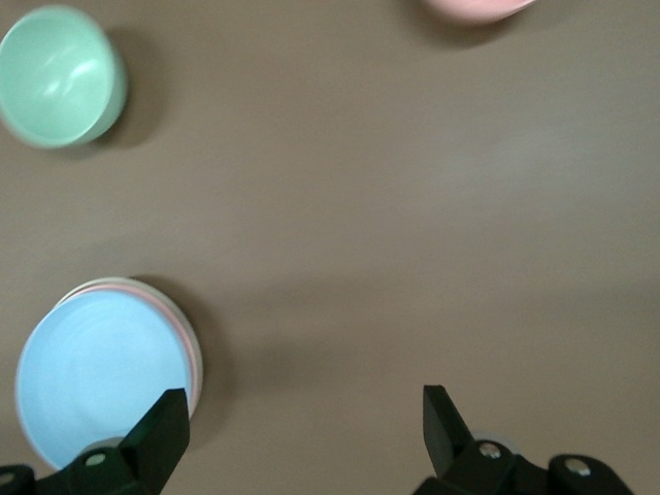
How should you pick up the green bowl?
Grip it gently by the rim.

Which sits further from the lens, pixel (570, 221) or pixel (134, 27)? Answer in a sentence.
When pixel (134, 27) and pixel (570, 221) are compared by camera distance, the farther is pixel (134, 27).

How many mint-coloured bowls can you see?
There is one mint-coloured bowl.

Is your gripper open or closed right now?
It's open.

